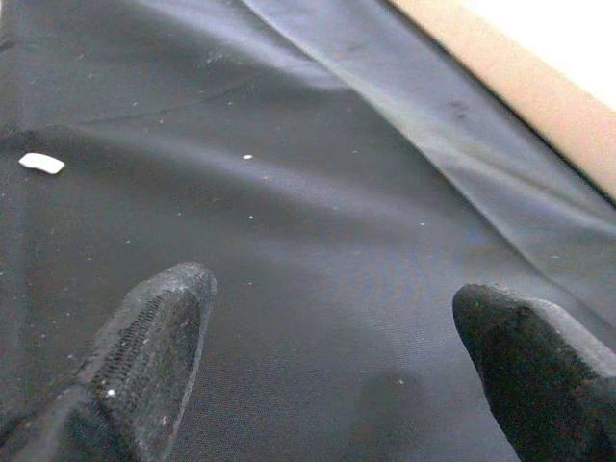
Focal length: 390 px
- Estimate depth: pixel <98, 268>. I need it in centimeters. Answer in JSON.
- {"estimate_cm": 14}
- From where this photo was taken, how far away is pixel <512, 252>? I need it in centimeters. Answer in JSON.
- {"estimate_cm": 16}
- how far away is pixel <98, 268> from pixel <517, 331>
I need it in centimeters. Answer in JSON.
- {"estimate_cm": 13}
- Farther one, pixel <247, 356> or pixel <237, 105>? Answer in JSON.
- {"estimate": "pixel <237, 105>"}
- Given pixel <330, 105> and pixel <390, 192>, return the one closer to the camera. Answer in JSON.
- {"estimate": "pixel <390, 192>"}
- Would pixel <517, 331> be more than 10 cm from the camera in this shot? Answer in JSON.
- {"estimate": false}
- Give me the direct distance from pixel <237, 105> to pixel <512, 252>. I need it in centimeters. Answer in JSON.
- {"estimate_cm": 16}
- Judging from the image, how far is pixel <390, 192> from pixel <330, 105>? I need it in centimeters. Answer in JSON.
- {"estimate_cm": 7}
